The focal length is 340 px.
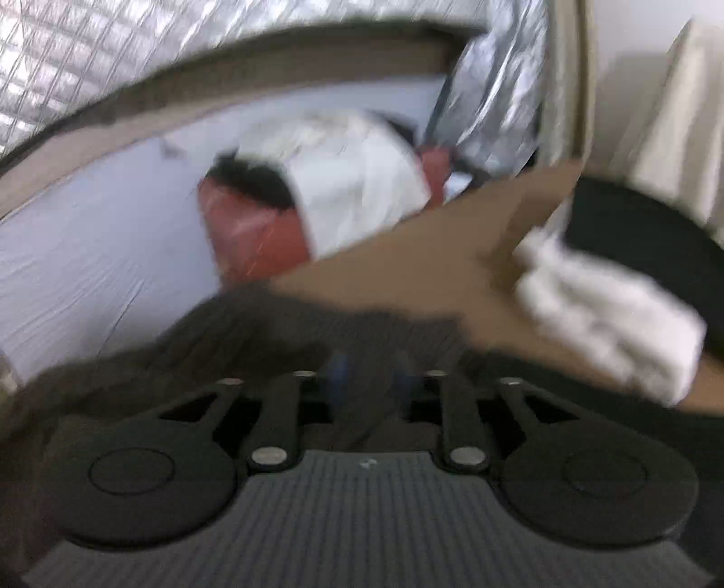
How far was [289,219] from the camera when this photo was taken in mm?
470

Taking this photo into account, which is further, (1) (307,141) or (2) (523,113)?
(2) (523,113)

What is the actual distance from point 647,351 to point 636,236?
15.8cm

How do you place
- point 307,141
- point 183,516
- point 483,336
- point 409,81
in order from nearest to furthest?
point 183,516 → point 483,336 → point 307,141 → point 409,81

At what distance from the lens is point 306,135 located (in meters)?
0.516

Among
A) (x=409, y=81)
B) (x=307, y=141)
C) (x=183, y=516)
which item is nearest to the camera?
(x=183, y=516)

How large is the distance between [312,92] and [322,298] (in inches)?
21.04

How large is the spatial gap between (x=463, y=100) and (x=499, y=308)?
72.1cm

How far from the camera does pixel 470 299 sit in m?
0.392

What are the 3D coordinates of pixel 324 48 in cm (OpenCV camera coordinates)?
(-9.5, -53.6, 63.4)

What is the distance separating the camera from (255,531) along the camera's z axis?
0.043 m

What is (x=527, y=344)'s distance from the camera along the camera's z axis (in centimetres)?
33.6

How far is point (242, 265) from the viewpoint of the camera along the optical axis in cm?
47.9

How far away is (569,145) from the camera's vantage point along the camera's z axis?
102.7cm

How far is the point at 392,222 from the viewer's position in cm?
54.6

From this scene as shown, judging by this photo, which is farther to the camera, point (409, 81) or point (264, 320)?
point (409, 81)

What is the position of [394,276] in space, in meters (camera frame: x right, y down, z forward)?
(0.034, -0.014, 0.432)

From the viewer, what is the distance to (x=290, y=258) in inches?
19.58

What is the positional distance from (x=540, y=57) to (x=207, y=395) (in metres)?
1.224

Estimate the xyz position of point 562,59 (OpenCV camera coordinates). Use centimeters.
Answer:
(63.3, -74.3, 79.8)

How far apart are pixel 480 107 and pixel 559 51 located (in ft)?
1.307

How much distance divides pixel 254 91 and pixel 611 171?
121.0 cm

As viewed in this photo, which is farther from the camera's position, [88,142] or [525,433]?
[88,142]
